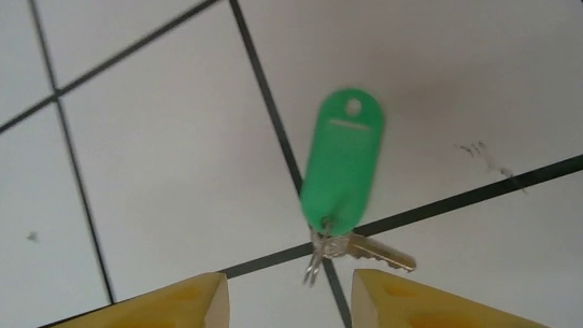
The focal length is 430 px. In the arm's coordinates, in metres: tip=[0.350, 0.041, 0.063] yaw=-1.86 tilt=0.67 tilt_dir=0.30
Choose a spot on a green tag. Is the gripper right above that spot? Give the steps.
Green tag: pixel (349, 128)
Spot straight below the gripper: (352, 250)
Gap right in the picture: about 0.002 m
Gap up in the picture: about 0.040 m
Picture right, in the arm's axes = (cos(yaw), sin(yaw)) = (cos(-1.86), sin(-1.86)) = (-0.285, -0.958)
Picture up, in the arm's axes = (-sin(yaw), cos(yaw)) = (0.958, -0.285)
Move = gap right * picture right + gap up * picture up = 0.002 * (-0.285, -0.958) + 0.040 * (0.958, -0.285) = (0.038, -0.013) m
Target = tip + move = (0.350, 0.041) + (0.038, -0.013) = (0.388, 0.028) m
Distance to move = sqrt(0.038^2 + (-0.013)^2) = 0.040 m
Lined up (within 0.02 m)? 0.040 >= 0.02, so no
